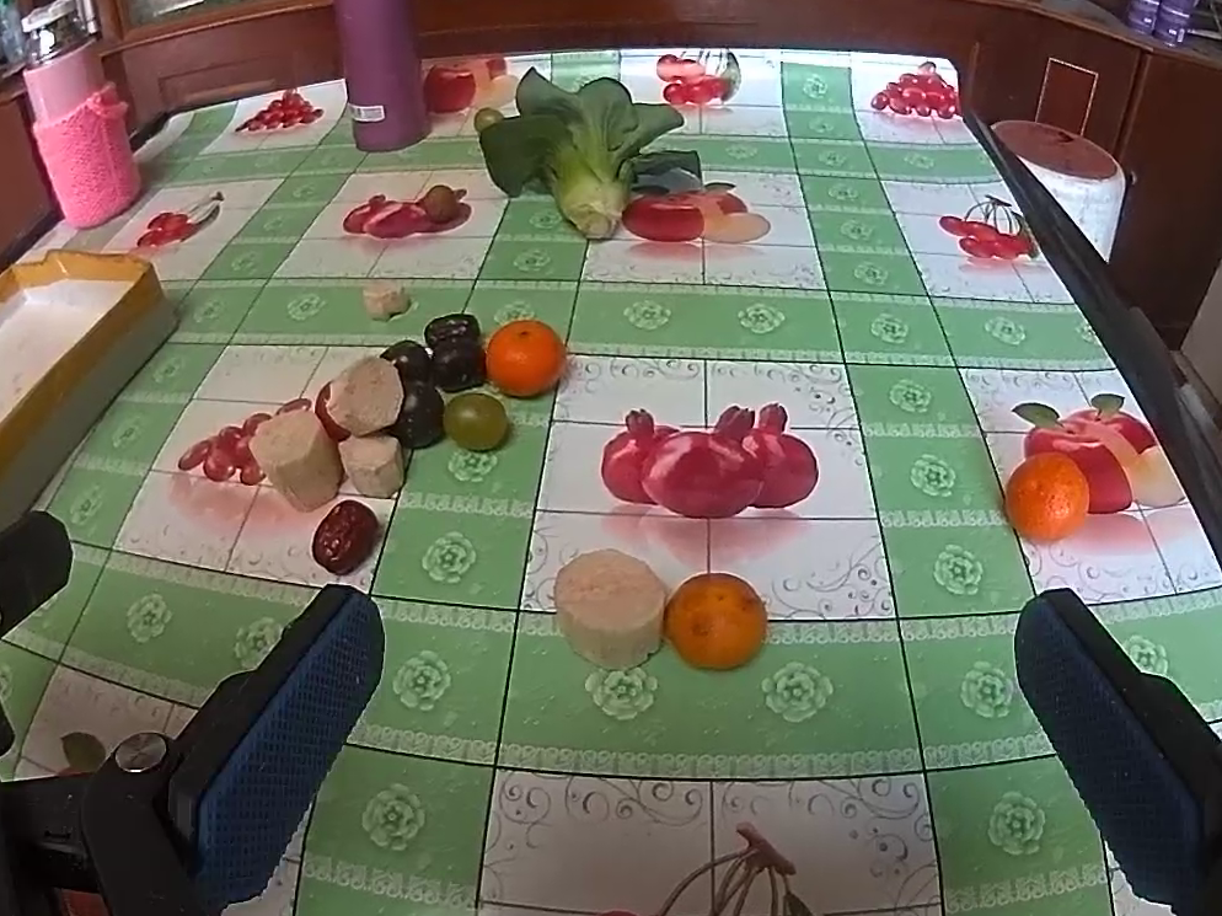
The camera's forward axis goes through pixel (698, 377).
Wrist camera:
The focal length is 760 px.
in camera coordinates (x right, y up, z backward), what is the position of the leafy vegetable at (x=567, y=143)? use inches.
-3.0, 5.4, -17.2
